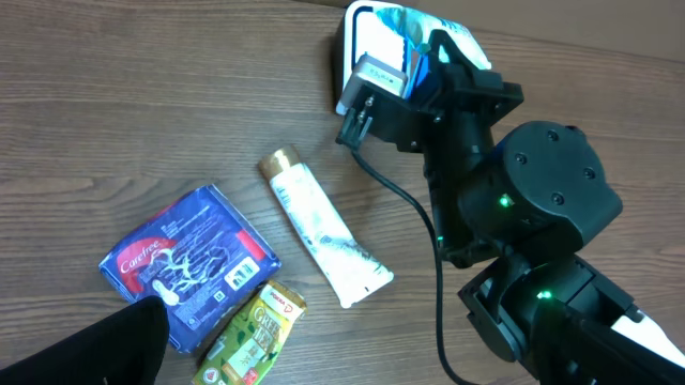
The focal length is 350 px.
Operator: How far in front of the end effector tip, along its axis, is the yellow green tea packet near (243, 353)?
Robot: Around 18.0 cm to go.
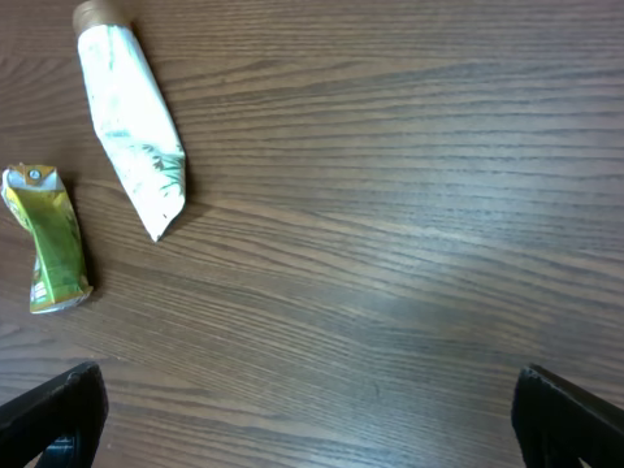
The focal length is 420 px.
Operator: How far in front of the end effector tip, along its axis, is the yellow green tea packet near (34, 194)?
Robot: Around 28.2 cm to go.
